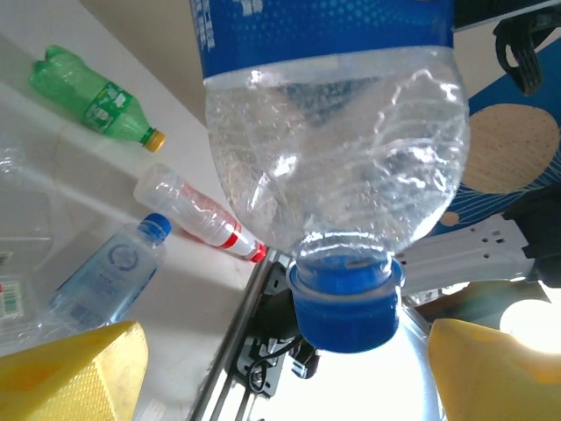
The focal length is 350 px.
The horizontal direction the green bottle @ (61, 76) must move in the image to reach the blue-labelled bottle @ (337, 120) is right.
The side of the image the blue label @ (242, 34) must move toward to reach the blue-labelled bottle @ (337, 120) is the right.
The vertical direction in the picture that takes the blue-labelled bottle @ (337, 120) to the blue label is up.
